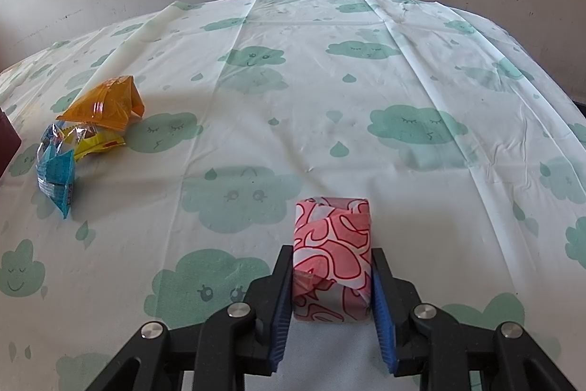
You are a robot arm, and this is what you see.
The pink-wrapped snack has a width of 2.9 cm.
The distance from the camera to the pink-wrapped snack is 10.9 cm.
